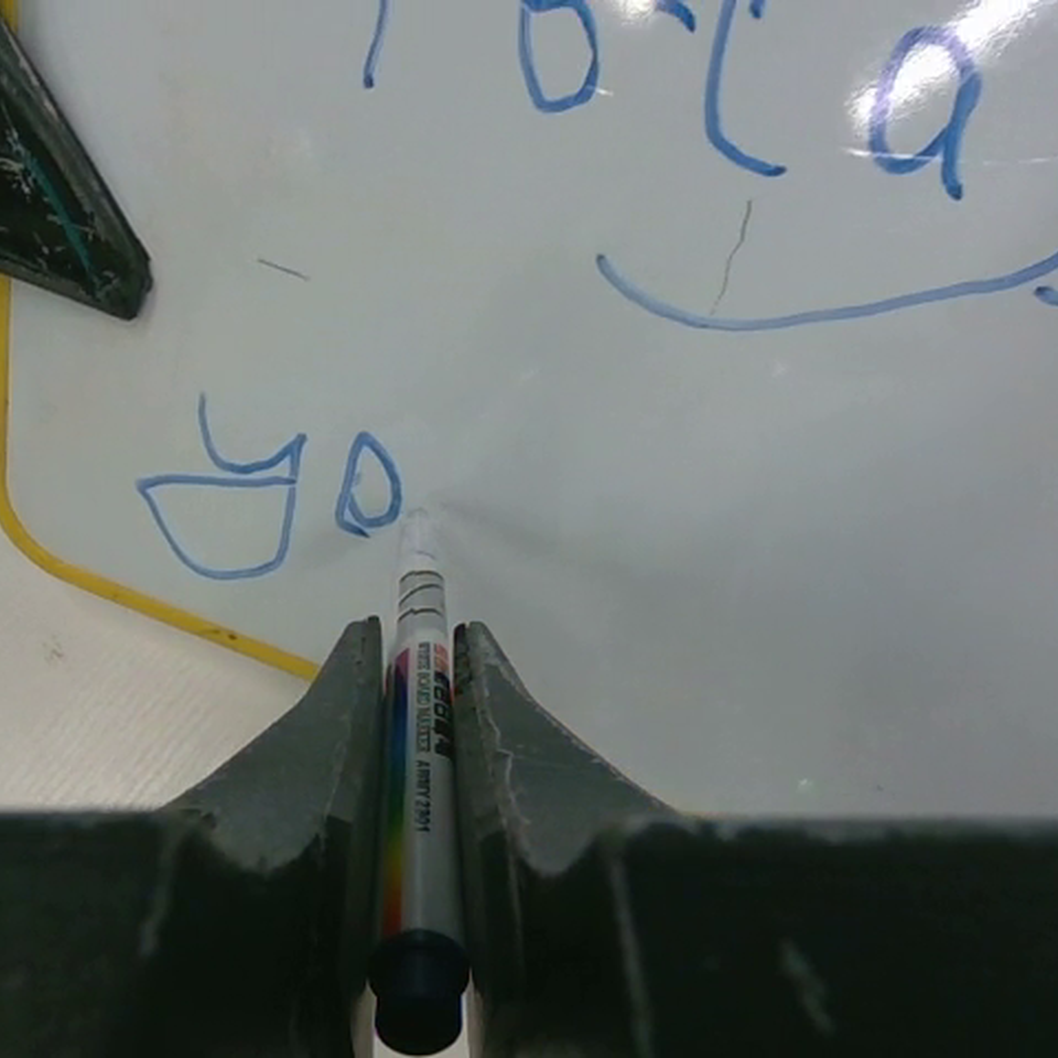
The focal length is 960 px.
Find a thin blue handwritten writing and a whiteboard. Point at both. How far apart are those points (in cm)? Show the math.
Thin blue handwritten writing: pixel (946, 137), depth ≈ 16.9 cm
Whiteboard: pixel (829, 309), depth ≈ 18.7 cm
Difference across the image ≈ 3.0 cm
Depth difference = 18.7 − 16.9 = 1.8 cm
Distance = √(difference across the image² + depth difference²) = √(3.0² + 1.8²) = 3.5 cm
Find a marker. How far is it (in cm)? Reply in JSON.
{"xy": [419, 959], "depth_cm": 8.8}
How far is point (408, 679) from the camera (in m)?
0.130
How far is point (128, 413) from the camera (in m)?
0.242
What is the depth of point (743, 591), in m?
0.220
